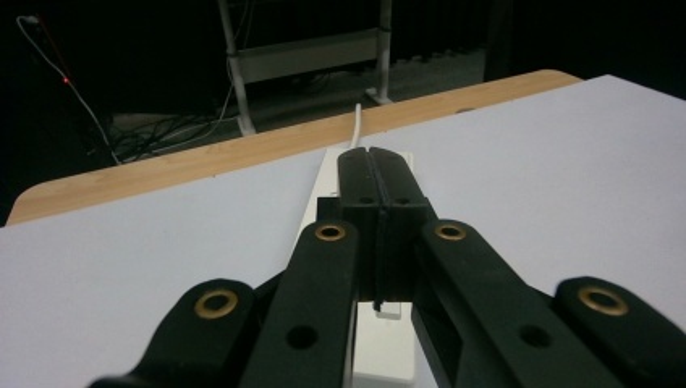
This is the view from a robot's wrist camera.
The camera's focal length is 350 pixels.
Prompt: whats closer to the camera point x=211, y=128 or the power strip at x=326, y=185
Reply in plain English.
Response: Of the two, point x=211, y=128 and the power strip at x=326, y=185, the one nearest the camera is the power strip at x=326, y=185.

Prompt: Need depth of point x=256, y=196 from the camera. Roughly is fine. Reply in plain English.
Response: The camera is separated from point x=256, y=196 by 0.3 m.

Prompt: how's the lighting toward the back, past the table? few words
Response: Dim, mostly in shadow

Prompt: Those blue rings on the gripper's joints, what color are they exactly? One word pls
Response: Gold

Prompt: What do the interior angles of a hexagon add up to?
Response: They add up to 720 degrees.

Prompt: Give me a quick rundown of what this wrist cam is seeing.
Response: A two-jaw gripper is in the foreground with its jaws together, over a long white object that looks like a power strip with a cord at the far end. It sits on a pale sheet covering most of a wood-edged table. Behind the table are metal legs and some loose cables on the floor.

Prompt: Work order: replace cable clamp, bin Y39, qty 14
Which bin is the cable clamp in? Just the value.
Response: Y39

